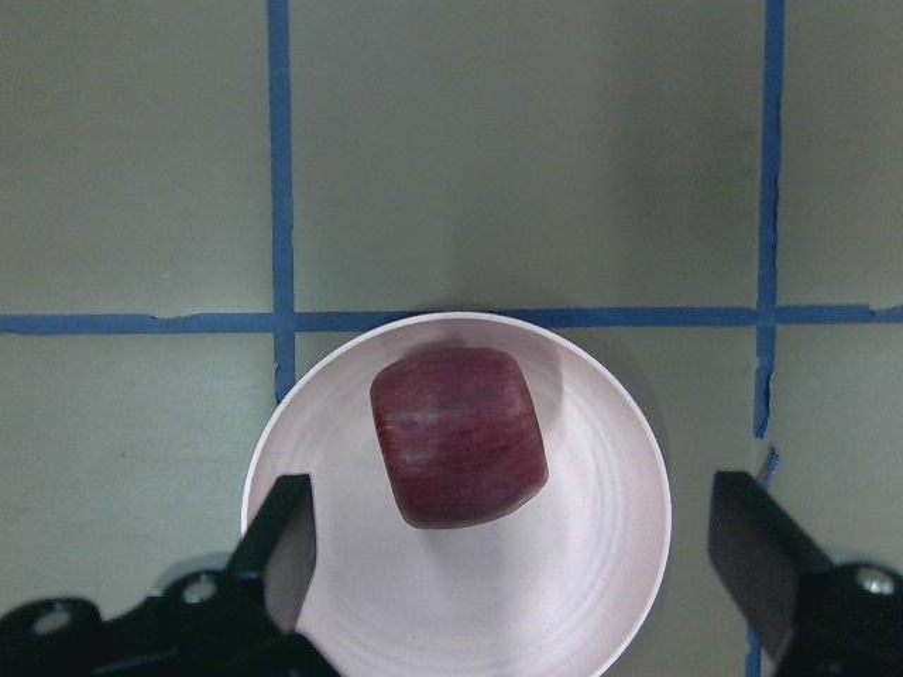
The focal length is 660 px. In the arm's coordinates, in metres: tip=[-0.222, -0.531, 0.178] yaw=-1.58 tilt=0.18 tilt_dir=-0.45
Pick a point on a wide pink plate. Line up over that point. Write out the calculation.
Wide pink plate: at (543, 591)
Spot straight below the gripper: (481, 428)
Gap right in the image: about 0.036 m
Gap up in the image: about -0.097 m
Image right, in the arm's axes = (cos(yaw), sin(yaw)) = (cos(-1.58), sin(-1.58)) = (-0.009, -1.000)
Image up, in the arm's axes = (-sin(yaw), cos(yaw)) = (1.000, -0.009)
Move = gap right * image right + gap up * image up = 0.036 * (-0.009, -1.000) + (-0.097) * (1.000, -0.009) = (-0.097, -0.035) m
New position = tip + move = (-0.222, -0.531) + (-0.097, -0.035) = (-0.319, -0.566) m
Distance to move = sqrt((-0.097)^2 + (-0.035)^2) = 0.103 m
Lined up already (within 0.02 m)? 0.103 >= 0.02, so no
